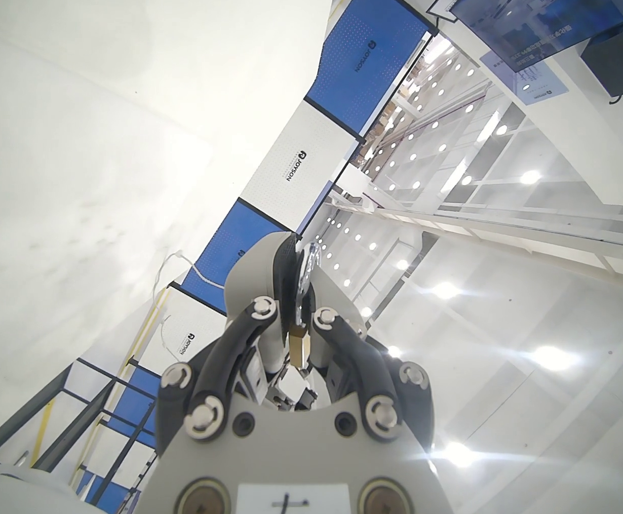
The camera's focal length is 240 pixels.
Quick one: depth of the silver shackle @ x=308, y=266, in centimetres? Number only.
11.6

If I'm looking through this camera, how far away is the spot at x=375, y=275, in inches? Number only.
259.8

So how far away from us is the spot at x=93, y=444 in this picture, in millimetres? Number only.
3551

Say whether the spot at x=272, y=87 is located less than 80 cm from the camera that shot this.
yes

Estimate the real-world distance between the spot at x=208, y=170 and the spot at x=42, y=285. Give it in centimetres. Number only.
21.6

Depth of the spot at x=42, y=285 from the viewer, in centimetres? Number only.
14.5

